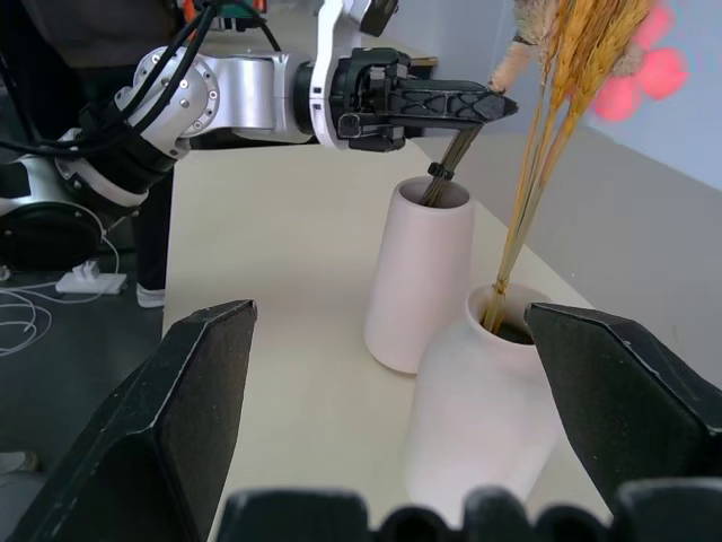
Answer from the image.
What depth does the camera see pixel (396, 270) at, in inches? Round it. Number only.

12

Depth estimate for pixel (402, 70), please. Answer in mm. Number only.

273

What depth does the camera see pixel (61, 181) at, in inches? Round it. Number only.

12

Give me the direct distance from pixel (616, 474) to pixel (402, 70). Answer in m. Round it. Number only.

0.25

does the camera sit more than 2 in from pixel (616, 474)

yes

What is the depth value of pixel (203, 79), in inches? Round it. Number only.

11

